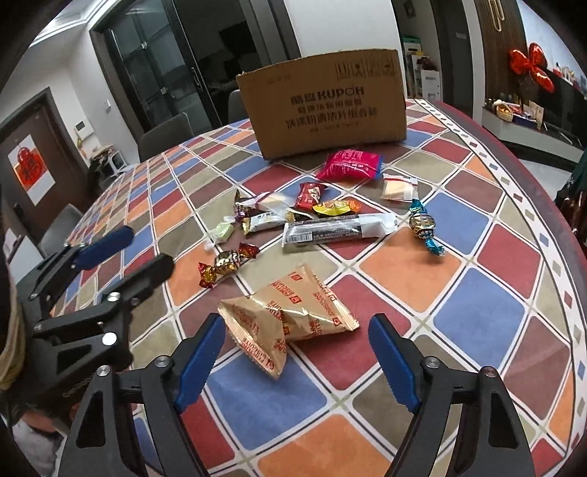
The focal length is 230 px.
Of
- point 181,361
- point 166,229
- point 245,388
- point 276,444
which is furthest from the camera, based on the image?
point 166,229

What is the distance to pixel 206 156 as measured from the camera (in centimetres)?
47.6

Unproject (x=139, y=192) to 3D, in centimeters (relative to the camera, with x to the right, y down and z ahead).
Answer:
(-42.1, -16.1, 48.2)

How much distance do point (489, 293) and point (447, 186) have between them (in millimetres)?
140

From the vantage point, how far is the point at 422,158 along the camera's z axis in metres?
0.258

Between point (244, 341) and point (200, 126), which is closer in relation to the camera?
point (244, 341)

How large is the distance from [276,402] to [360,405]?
2.13 inches

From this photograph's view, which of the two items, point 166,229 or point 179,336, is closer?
point 179,336

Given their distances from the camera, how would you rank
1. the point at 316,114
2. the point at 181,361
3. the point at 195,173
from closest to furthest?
the point at 181,361 < the point at 316,114 < the point at 195,173

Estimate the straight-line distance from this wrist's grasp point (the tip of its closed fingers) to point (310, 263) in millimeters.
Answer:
68

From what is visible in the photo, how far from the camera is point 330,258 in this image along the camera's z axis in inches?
7.47

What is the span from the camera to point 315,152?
12.91 inches

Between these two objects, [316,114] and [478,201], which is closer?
[478,201]

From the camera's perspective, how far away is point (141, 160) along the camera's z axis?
843 millimetres

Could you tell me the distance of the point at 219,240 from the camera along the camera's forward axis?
9.30 inches

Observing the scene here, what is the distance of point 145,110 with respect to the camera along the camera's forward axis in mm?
1309

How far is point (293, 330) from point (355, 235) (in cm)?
10.0

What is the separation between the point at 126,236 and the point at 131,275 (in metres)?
0.069

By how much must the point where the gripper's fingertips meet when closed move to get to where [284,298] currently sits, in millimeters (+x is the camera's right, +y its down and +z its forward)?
(-9, -9, 5)

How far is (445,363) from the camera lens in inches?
4.32

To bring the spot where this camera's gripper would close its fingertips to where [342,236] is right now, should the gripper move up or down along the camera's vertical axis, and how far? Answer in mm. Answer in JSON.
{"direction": "up", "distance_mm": 50}

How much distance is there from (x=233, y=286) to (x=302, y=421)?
5.05 inches

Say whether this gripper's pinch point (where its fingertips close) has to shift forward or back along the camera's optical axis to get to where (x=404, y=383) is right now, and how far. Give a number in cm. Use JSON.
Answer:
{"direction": "back", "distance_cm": 6.4}

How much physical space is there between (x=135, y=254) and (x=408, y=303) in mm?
358

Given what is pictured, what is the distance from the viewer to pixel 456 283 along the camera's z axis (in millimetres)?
142

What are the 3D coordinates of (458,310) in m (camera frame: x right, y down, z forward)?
(0.116, 0.042, 0.128)

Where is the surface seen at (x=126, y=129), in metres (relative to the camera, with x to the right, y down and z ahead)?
(-1.504, -1.089, 1.339)
